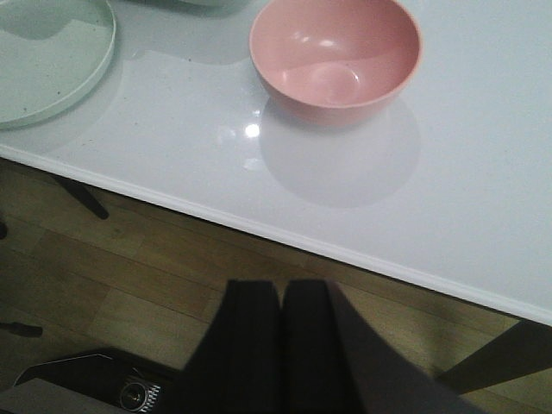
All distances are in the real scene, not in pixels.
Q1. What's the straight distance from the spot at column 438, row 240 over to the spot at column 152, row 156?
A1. 9.4 inches

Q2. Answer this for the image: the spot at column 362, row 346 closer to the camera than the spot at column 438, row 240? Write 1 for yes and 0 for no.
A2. 1

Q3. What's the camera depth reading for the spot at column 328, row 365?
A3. 3.1 inches

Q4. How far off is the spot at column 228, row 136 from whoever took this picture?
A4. 14.4 inches

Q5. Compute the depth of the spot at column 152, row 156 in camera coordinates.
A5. 14.0 inches

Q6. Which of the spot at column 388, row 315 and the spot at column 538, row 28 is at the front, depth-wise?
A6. the spot at column 538, row 28

